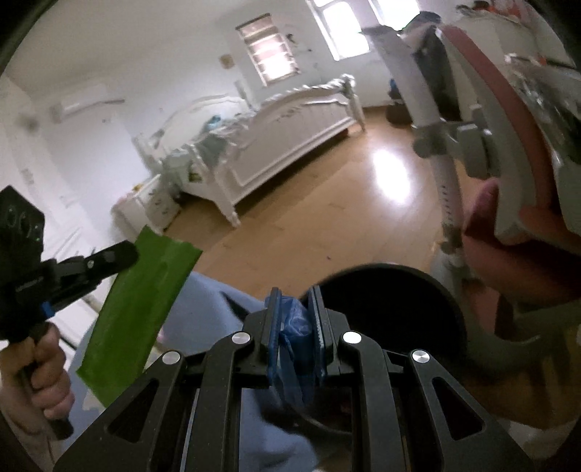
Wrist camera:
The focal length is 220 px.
Q1. Is it point column 167, row 73 or point column 313, row 246 that's closer to the camera?
A1. Point column 313, row 246.

Q2. What depth would a depth sensor at the camera report for point column 386, row 240?
A2. Around 104 centimetres.

Q3. I need the depth offset of point column 121, row 233 relative to point column 373, row 216, please.
A3. Around 96 centimetres.

Q4. What's the range from the camera to point column 232, row 277?
A4. Around 129 centimetres.

Q5. Given 150 centimetres, is point column 315, row 81 nearer the camera than that?
A5. No.

Q6. If you stretched a string from point column 121, row 233 straight to point column 232, row 277, how long would it be?
A6. Around 196 centimetres.

Q7. How far is point column 386, row 240 from point column 167, row 73?
A7. Around 383 centimetres.

